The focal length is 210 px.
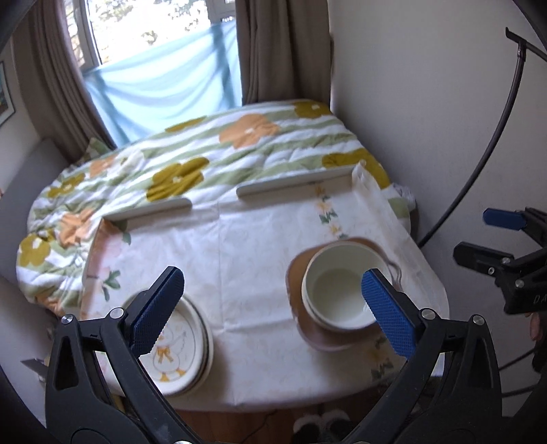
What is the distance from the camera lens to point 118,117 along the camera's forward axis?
44.52 inches

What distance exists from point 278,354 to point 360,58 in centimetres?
112.1

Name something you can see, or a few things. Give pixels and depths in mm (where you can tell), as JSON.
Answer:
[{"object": "small table", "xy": [246, 246], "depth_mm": 362}, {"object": "brown plate", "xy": [297, 273], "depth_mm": 257}, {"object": "wall", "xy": [427, 102], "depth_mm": 494}, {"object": "black cable", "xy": [492, 143]}, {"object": "flowered quilt", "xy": [212, 150], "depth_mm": 883}]

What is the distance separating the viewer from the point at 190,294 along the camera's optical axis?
30.7 cm

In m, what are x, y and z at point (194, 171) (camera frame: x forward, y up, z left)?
(0.799, 0.153, 0.321)

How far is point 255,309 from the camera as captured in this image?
28.8 centimetres

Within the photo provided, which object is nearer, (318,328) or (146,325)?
(146,325)

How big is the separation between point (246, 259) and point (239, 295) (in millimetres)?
65

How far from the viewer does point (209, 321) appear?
0.904 ft

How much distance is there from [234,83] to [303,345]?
4.823ft

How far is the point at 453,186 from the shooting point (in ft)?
1.598

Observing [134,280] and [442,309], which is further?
[134,280]

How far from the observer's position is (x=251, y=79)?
1091mm

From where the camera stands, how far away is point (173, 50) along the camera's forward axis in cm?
94.2

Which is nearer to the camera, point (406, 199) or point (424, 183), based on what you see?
point (424, 183)

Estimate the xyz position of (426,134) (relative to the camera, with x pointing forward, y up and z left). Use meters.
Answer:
(0.552, 0.260, -0.522)

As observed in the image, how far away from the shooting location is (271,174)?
75.5 cm

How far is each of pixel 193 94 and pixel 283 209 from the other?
1.262 metres
